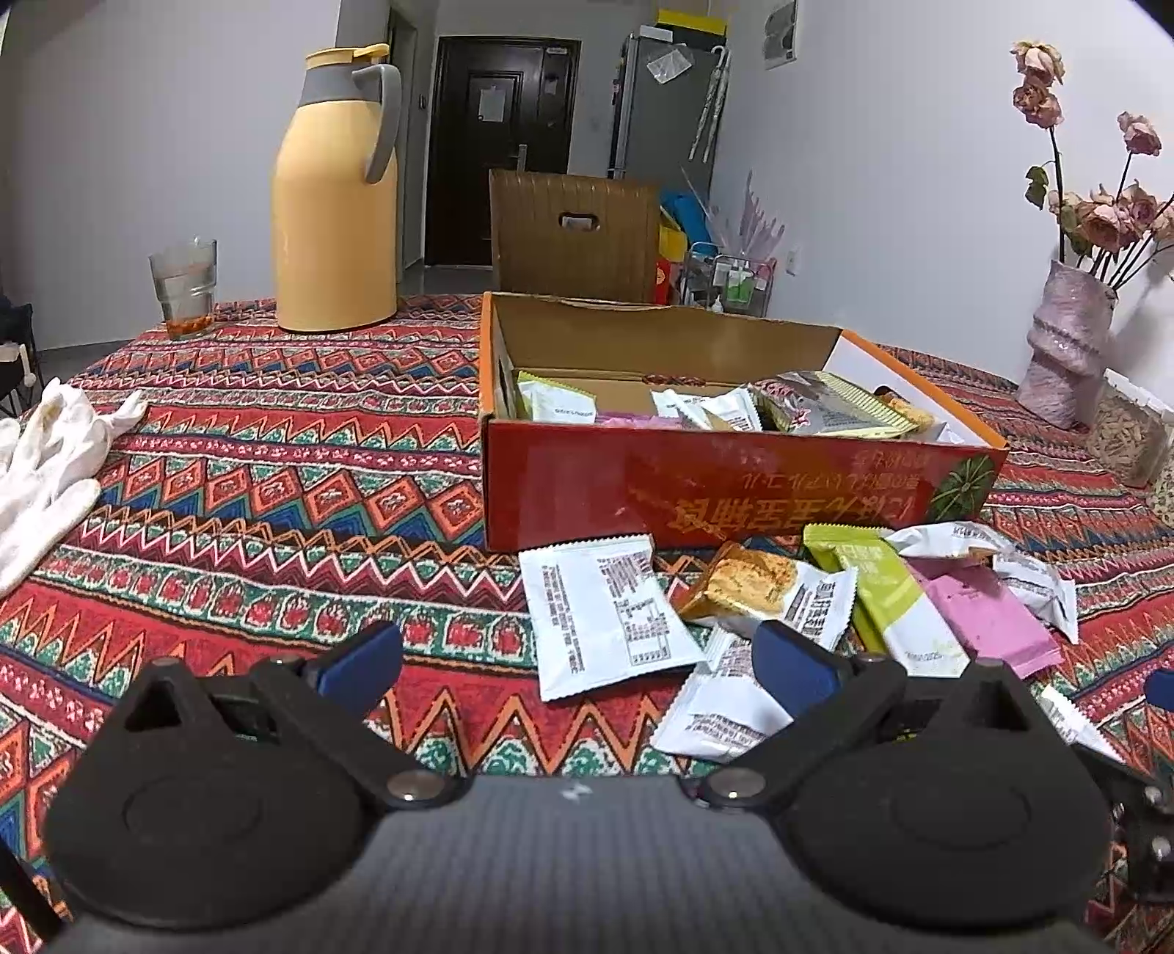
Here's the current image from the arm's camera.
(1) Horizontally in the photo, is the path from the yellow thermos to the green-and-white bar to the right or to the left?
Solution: Right.
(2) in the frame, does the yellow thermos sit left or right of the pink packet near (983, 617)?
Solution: Left.
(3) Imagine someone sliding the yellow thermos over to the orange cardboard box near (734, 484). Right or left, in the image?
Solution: Right.
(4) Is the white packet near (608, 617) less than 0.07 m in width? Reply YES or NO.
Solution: YES.
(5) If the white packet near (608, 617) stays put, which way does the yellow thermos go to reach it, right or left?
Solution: Right.
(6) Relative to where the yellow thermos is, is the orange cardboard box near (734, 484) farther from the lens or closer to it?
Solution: Closer.
